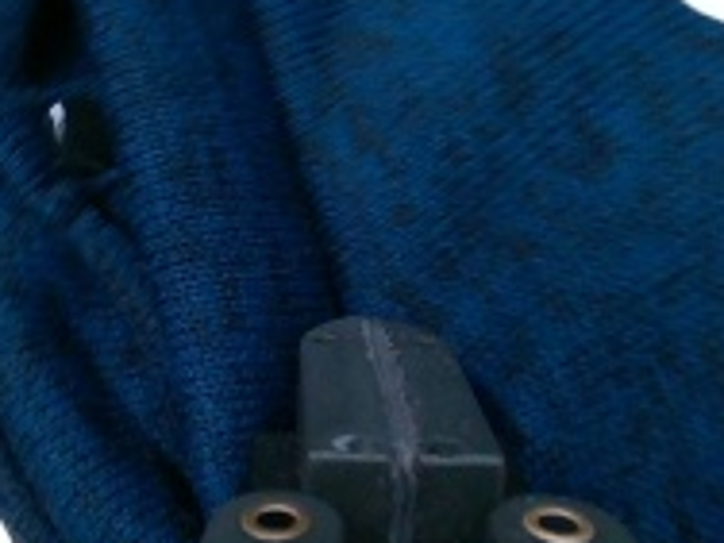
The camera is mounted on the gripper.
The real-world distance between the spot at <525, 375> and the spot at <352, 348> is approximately 2.8 centimeters.
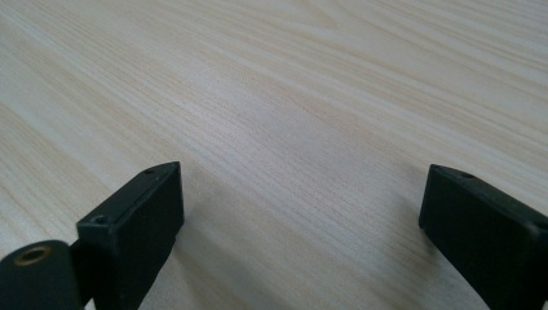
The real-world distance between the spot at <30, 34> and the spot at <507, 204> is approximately 21.9 centimeters.
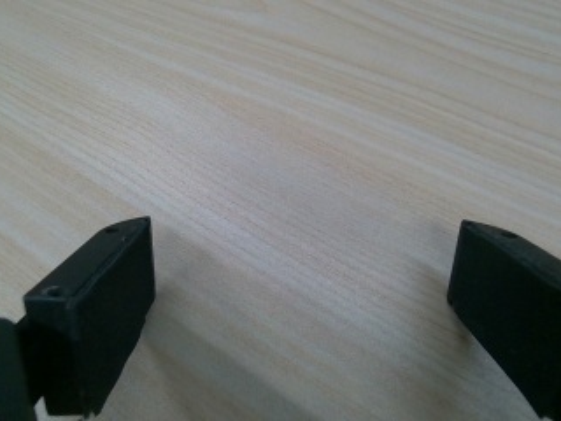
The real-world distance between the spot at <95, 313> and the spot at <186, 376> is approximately 4.3 centimeters.
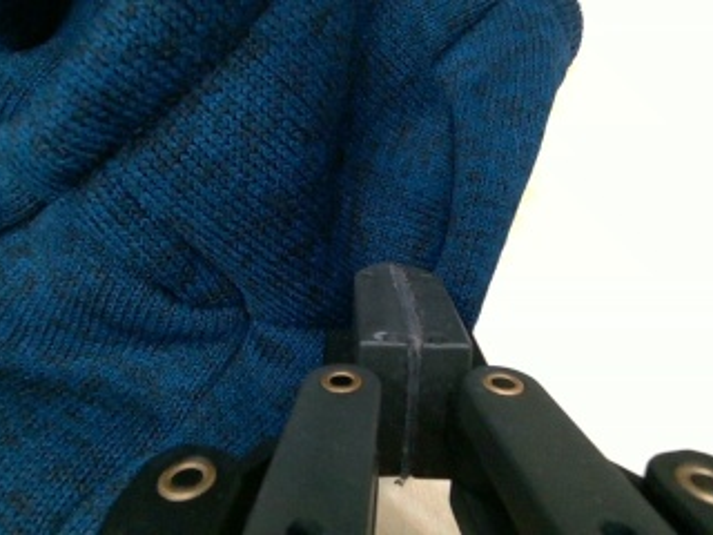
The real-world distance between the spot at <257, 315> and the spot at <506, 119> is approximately 7.5 centimeters.
